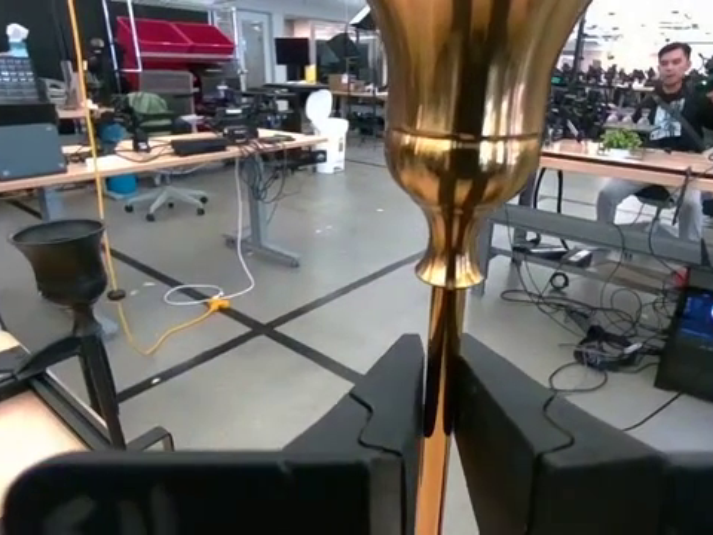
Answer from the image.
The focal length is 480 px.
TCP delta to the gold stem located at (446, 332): 0.1 cm to the right, 1.2 cm up, 1.3 cm back
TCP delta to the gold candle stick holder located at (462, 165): 0.2 cm to the right, 4.4 cm up, 1.5 cm back
